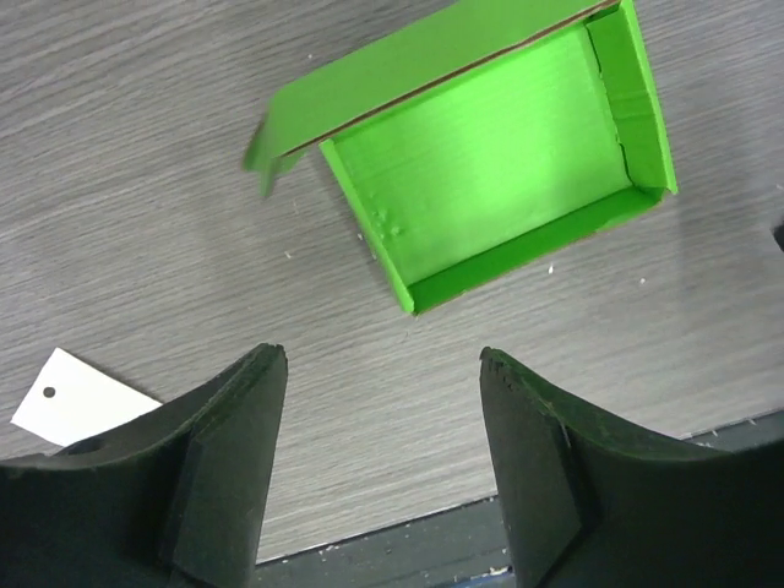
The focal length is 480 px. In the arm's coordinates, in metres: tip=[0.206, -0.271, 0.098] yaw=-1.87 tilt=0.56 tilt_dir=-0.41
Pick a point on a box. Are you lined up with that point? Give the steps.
Box: at (491, 135)
Going straight down, the gripper lands at: (371, 276)
Error right in the image ≈ 0.053 m
Error up in the image ≈ 0.065 m
Image right, in the arm's axes = (cos(yaw), sin(yaw)) = (cos(-1.87), sin(-1.87)) = (-0.295, -0.956)
Image up, in the arm's axes = (-sin(yaw), cos(yaw)) = (0.956, -0.295)
Move = error right × image right + error up × image up = 0.053 × (-0.295, -0.956) + 0.065 × (0.956, -0.295) = (0.047, -0.070) m
Goal = tip + move = (0.206, -0.271) + (0.047, -0.070) = (0.253, -0.341) m
Length of the move = √(0.047² + (-0.070)²) = 0.084 m
Lined up (within 0.02 m)? 0.084 ≥ 0.02, so no
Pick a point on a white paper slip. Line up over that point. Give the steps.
White paper slip: at (75, 403)
Going straight down, the gripper lands at: (371, 276)
Error right in the image ≈ -0.149 m
Error up in the image ≈ -0.064 m
Image right, in the arm's axes = (cos(yaw), sin(yaw)) = (cos(-1.87), sin(-1.87)) = (-0.295, -0.956)
Image up, in the arm's axes = (-sin(yaw), cos(yaw)) = (0.956, -0.295)
Move = error right × image right + error up × image up = -0.149 × (-0.295, -0.956) + (-0.064) × (0.956, -0.295) = (-0.017, 0.161) m
Goal = tip + move = (0.206, -0.271) + (-0.017, 0.161) = (0.189, -0.110) m
Length of the move = √((-0.017)² + 0.161²) = 0.162 m
Lined up before the move (within 0.02 m)? 0.162 ≥ 0.02, so no
